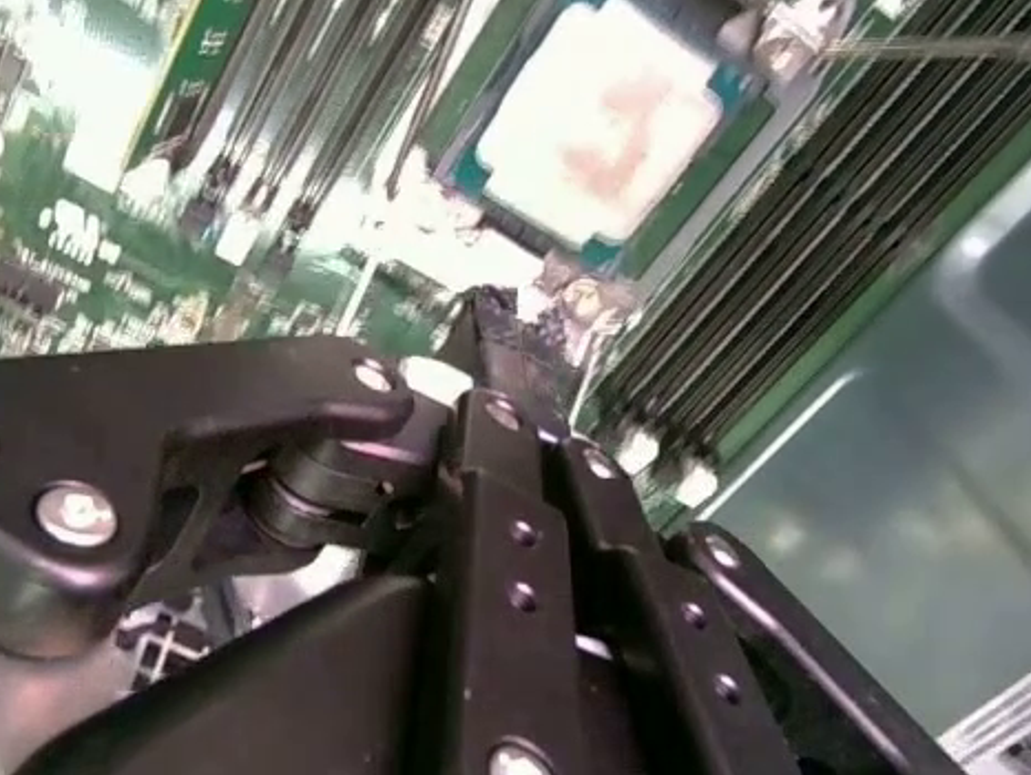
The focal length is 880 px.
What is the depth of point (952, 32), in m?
0.19
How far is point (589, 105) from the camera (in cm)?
19.1
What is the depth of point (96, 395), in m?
0.08
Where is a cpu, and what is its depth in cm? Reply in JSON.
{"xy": [618, 116], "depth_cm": 19.2}
